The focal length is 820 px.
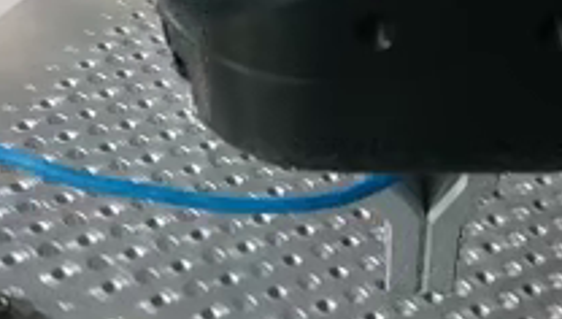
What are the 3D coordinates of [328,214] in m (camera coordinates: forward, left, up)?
(0.364, -0.021, -0.025)

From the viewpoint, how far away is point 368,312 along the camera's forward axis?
0.320m

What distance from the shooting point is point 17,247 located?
0.333 m

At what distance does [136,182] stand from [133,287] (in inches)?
2.52

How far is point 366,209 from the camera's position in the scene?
14.56 inches

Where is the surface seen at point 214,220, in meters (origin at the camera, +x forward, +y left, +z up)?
(0.355, 0.028, -0.026)

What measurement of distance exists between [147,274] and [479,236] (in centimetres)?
14.6

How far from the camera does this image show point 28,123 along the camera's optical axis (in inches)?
15.70

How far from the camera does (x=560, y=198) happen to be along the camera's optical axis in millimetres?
390

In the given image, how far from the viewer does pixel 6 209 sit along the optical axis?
0.350 meters

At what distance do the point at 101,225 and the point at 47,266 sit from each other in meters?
0.030

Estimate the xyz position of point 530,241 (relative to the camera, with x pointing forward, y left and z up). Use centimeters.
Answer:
(36.1, -11.3, -3.7)

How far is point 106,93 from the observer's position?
0.426 m

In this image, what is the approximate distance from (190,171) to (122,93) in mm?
68

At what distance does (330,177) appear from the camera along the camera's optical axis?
386mm

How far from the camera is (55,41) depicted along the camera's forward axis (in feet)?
1.502

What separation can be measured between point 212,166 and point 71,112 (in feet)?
0.249

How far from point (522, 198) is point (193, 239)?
159mm
